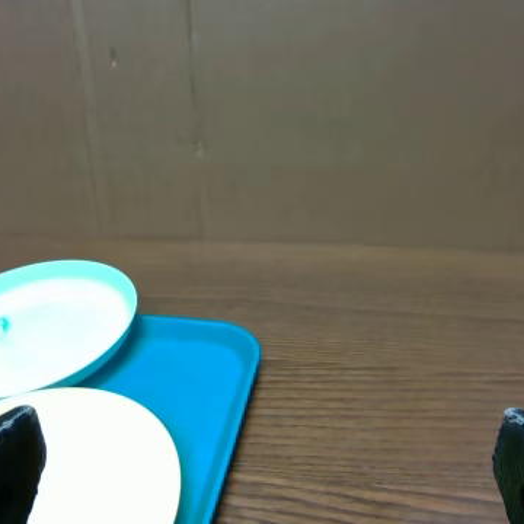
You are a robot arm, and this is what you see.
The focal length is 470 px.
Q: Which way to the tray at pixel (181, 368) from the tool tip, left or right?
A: Left
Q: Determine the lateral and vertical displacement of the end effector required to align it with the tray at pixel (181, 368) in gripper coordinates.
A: 2.9 inches left, then 6.8 inches down
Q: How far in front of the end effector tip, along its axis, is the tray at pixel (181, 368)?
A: 9.7 inches
